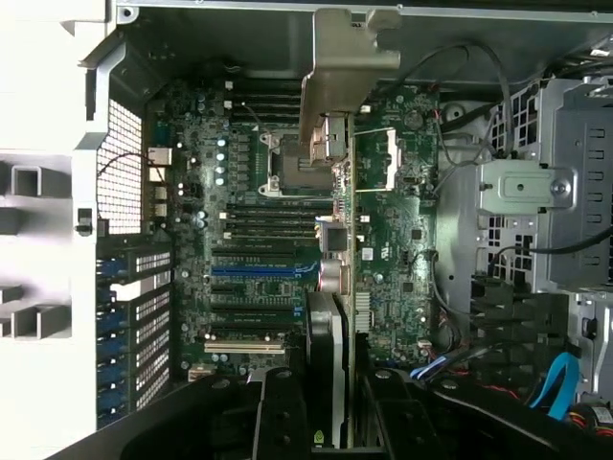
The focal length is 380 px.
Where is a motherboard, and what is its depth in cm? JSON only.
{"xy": [243, 203], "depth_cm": 40.6}
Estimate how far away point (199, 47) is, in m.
0.333
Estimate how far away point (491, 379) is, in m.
0.355
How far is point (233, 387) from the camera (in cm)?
9.8
